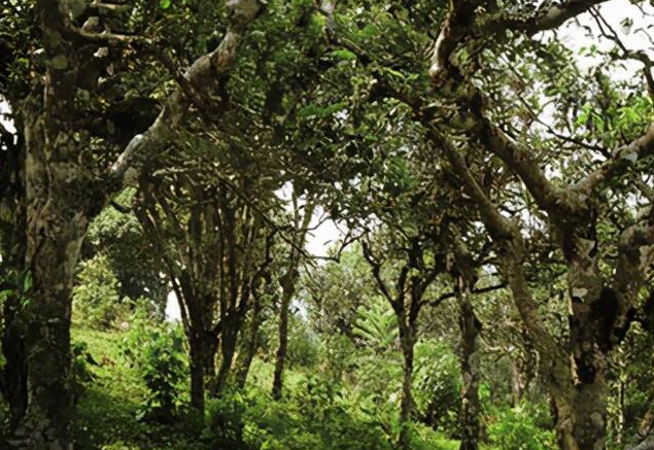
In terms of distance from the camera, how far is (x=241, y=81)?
798 centimetres

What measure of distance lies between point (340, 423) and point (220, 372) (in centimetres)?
309

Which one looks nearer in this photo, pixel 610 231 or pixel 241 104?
pixel 241 104

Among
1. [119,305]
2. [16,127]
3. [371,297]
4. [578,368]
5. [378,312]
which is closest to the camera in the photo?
[578,368]

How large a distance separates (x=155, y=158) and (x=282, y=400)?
10731 mm

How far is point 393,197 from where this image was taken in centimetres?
873

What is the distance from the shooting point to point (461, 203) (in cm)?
1017

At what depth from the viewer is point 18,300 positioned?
6.33 m

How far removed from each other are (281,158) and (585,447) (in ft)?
15.2

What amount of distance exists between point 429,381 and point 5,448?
1496 cm

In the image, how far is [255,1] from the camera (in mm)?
6953

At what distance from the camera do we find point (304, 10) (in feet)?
25.2

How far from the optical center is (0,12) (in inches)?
328

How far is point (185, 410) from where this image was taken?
459 inches

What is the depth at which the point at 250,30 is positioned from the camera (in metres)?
7.44

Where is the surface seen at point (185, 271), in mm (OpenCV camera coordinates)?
(-2606, 851, 12381)

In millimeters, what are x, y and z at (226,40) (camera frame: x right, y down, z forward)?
(-1059, -1942, 6888)

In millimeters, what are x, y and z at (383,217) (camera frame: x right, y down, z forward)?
(691, -90, 7929)

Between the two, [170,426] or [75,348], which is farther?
[170,426]

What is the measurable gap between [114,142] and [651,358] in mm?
11684

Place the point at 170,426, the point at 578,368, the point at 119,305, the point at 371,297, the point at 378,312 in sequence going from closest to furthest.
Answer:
1. the point at 578,368
2. the point at 170,426
3. the point at 378,312
4. the point at 119,305
5. the point at 371,297

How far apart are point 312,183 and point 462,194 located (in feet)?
8.64
